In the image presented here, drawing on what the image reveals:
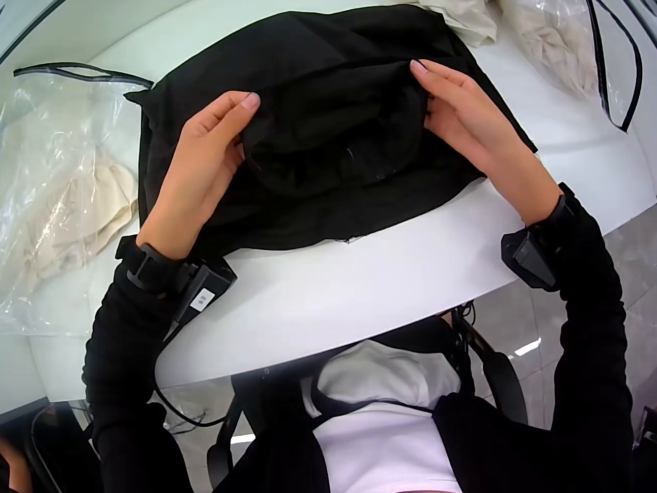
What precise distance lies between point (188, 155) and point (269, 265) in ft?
0.412

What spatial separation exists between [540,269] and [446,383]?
0.723 feet

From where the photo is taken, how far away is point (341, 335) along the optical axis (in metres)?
0.289

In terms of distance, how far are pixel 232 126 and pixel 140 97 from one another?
157 mm

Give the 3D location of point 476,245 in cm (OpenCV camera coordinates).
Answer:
(14.7, -0.2, 28.5)

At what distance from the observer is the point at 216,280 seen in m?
0.250

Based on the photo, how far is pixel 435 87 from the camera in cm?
21.2

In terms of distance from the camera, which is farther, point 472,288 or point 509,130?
point 472,288

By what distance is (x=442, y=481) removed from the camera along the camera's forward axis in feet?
0.576

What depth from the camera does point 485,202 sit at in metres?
0.285

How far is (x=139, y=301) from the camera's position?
22.6 centimetres

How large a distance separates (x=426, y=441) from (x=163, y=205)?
291mm

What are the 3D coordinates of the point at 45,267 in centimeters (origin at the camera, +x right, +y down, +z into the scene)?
(-34.6, 2.2, 26.6)

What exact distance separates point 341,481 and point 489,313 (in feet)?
3.359

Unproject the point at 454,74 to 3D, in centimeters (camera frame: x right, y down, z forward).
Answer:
(10.9, -14.4, 22.0)

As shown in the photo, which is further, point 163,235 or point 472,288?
point 472,288

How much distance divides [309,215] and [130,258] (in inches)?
6.35

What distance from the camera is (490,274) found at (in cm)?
28.5

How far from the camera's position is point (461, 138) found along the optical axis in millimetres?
251

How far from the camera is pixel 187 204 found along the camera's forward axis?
21.7cm
